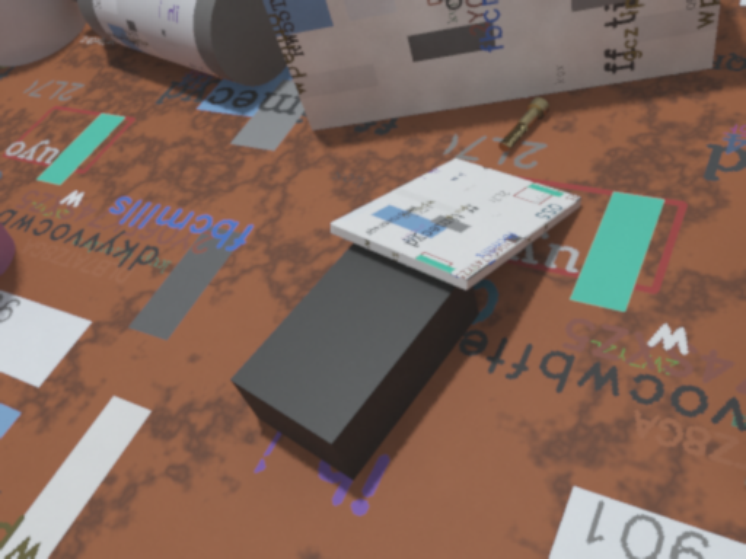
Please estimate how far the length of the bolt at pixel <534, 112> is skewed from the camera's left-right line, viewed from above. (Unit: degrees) 50
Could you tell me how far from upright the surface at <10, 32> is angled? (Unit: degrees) 0
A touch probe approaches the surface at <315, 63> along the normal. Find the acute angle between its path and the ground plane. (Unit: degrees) 0
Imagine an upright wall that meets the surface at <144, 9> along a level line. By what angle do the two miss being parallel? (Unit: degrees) 31
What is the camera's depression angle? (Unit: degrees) 48
